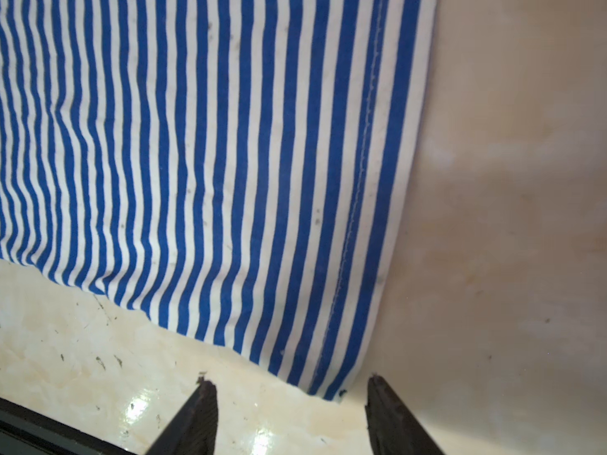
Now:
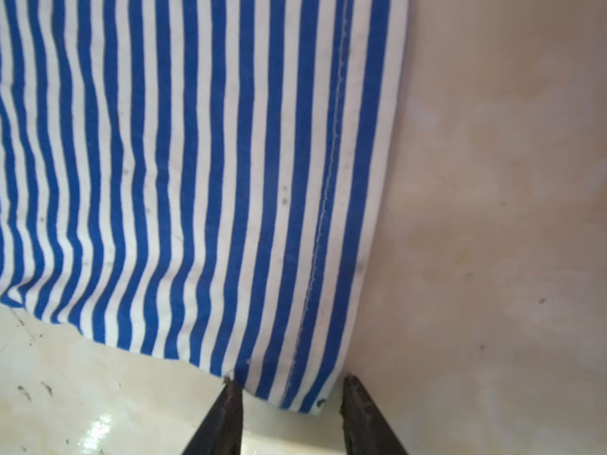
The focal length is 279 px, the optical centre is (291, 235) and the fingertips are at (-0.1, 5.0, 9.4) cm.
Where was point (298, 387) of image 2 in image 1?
[323, 378]
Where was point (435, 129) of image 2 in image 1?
[451, 164]
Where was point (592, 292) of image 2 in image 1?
[596, 316]
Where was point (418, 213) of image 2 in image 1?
[433, 236]
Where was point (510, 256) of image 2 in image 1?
[518, 279]
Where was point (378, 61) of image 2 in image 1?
[400, 110]
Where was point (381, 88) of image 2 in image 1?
[403, 132]
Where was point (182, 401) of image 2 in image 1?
[225, 381]
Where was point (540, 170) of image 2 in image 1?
[548, 204]
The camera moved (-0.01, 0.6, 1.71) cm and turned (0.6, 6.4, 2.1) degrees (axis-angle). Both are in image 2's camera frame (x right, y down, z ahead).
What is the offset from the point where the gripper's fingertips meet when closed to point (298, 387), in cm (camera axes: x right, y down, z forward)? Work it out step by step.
Same point in image 1: (323, 378)
Lens distortion: small
With the camera's turn undone = (323, 378) rotated by (-0.6, -6.4, -2.1) degrees = (297, 380)
Disparity in y = 380 - 387 = -7 px, too small to triangulate
Depth by eye ≈ 9.7 cm
Right of the camera ≈ 0.2 cm
Down from the camera ≈ 4.9 cm
From the fingertips = (right, down, depth) - fingertips = (0.2, 4.9, 9.7) - (-0.1, 5.0, 9.4) = (0.3, -0.1, 0.3) cm
Between the fingers? yes
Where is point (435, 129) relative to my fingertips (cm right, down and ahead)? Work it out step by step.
Same point in image 1: (451, 164)
Lens distortion: small
With the camera's turn undone = (451, 164) rotated by (-0.6, -6.4, -2.1) degrees = (409, 166)
Disparity in y = 166 - 129 = 37 px
Pixels from centre = 166 - 235 = -69 px
Depth = (focal length · move down - pixels from centre · move ahead) / disparity = (279 · 0.6 - (-69) · 1.71) / 37 = (167.4 - (-117.99)) / 37 = 285.39 / 37 = 7.7 cm
Right of the camera ≈ 4.0 cm
Down from the camera ≈ -2.7 cm
From the fingertips = (right, down, depth) - fingertips = (4.0, -2.7, 7.7) - (-0.1, 5.0, 9.4) = (4.1, -7.7, -1.7) cm
Between the fingers? no
